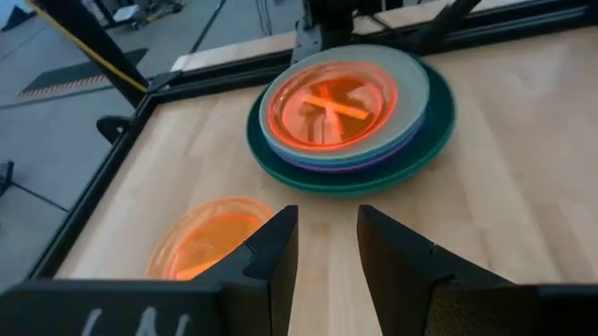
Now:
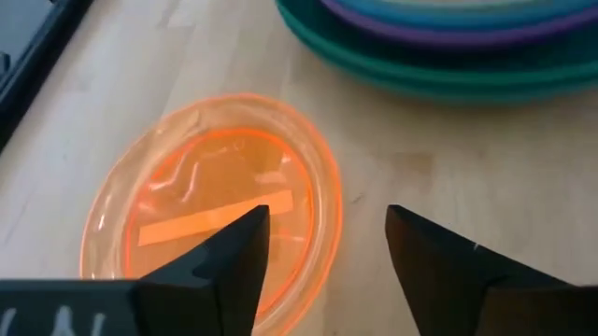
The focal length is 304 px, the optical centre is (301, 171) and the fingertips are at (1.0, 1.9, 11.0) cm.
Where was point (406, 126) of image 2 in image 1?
[317, 210]
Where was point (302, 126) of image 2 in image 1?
[267, 213]
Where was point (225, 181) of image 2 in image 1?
[228, 242]
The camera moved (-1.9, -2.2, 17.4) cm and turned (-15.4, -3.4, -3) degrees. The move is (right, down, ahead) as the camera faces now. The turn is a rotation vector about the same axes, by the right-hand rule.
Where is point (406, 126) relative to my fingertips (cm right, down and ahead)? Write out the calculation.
Same point in image 1: (317, 210)
Lens distortion: small
Without the rotation = (317, 210) rotated by (15.4, 3.4, 3) degrees = (335, 129)
Shift in x = 335 - 406 = -71 px
Pixels from centre = 335 - 301 = 34 px
Depth = (focal length · move right - pixels from centre · move ahead) / shift = (304 · (-1.9) - 34 · 17.4) / (-71) = (-577.6 - 591.6) / (-71) = -1169.2 / (-71) = 16.5 cm
Right of the camera = (x - centre x) · depth / focal length = (406 - 301) · 16.5 / 304 = 5.7 cm
Down from the camera = (y - centre y) · depth / focal length = (126 - 171) · 16.5 / 304 = -2.4 cm
From the fingertips = (right, down, depth) - fingertips = (5.7, -2.4, 16.5) - (1.0, 1.9, 11.0) = (4.7, -4.3, 5.5) cm
Between the fingers? no
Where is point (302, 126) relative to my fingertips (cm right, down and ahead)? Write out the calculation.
Same point in image 1: (267, 213)
Lens distortion: small
Without the rotation = (267, 213) rotated by (15.4, 3.4, 3) degrees = (285, 129)
Shift in x = 285 - 302 = -17 px
Pixels from centre = 285 - 301 = -16 px
Depth = (focal length · move right - pixels from centre · move ahead) / shift = (304 · (-1.9) - (-16) · 17.4) / (-17) = (-577.6 - (-278.4)) / (-17) = -299.2 / (-17) = 17.6 cm
Right of the camera = (x - centre x) · depth / focal length = (302 - 301) · 17.6 / 304 = 0.1 cm
Down from the camera = (y - centre y) · depth / focal length = (126 - 171) · 17.6 / 304 = -2.6 cm
From the fingertips = (right, down, depth) - fingertips = (0.1, -2.6, 17.6) - (1.0, 1.9, 11.0) = (-0.9, -4.5, 6.6) cm
Between the fingers? no
